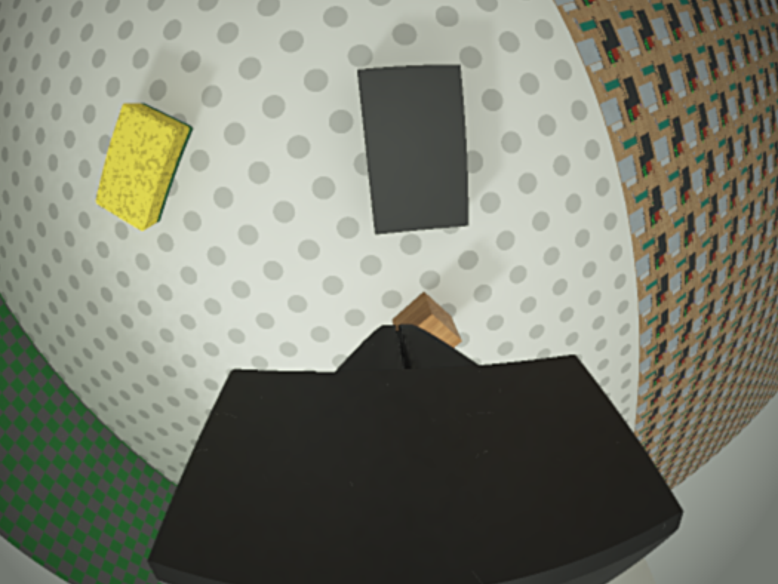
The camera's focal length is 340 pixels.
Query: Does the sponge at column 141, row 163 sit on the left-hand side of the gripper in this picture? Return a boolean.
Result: true
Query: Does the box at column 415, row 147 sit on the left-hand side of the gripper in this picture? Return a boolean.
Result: false
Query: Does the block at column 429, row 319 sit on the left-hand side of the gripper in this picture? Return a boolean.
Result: false
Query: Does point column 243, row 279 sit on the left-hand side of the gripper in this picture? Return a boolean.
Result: true
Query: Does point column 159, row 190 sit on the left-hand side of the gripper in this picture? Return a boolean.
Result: true
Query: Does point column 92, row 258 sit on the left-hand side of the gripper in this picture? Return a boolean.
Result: true
